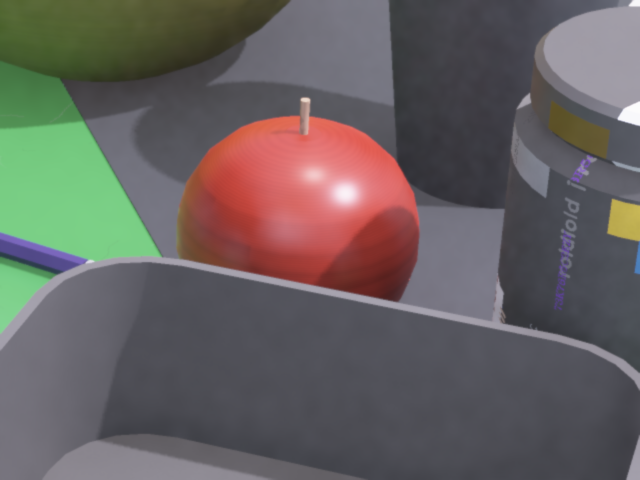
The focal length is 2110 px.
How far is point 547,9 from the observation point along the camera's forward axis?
2.093ft

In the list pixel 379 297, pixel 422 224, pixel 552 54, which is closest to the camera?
pixel 552 54

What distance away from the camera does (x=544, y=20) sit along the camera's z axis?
2.100 ft

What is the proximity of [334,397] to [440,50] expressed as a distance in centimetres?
15.9

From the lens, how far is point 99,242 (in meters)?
0.649

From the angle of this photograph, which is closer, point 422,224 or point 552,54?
point 552,54

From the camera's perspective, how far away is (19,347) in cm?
50.1

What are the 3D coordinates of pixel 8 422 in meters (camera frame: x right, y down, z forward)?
(-0.074, 0.044, 0.504)

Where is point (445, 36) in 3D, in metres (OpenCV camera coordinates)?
(0.039, -0.063, 0.649)

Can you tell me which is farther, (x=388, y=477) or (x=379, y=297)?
(x=379, y=297)

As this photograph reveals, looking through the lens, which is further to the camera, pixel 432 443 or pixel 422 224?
pixel 422 224

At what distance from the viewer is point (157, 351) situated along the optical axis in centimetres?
54.2

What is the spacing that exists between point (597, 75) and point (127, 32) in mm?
230

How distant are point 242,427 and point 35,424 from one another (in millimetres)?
56

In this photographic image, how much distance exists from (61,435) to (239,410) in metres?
0.046

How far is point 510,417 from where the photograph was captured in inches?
20.50

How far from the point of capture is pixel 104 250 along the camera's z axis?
645 millimetres

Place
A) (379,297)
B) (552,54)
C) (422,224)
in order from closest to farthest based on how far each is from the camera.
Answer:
(552,54) < (379,297) < (422,224)

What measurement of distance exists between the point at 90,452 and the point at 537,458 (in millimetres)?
116

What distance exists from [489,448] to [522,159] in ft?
0.238

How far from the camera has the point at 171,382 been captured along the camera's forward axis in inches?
21.49

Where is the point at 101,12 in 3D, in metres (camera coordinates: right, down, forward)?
(-0.071, -0.074, 0.686)

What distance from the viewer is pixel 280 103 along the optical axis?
74.0 centimetres
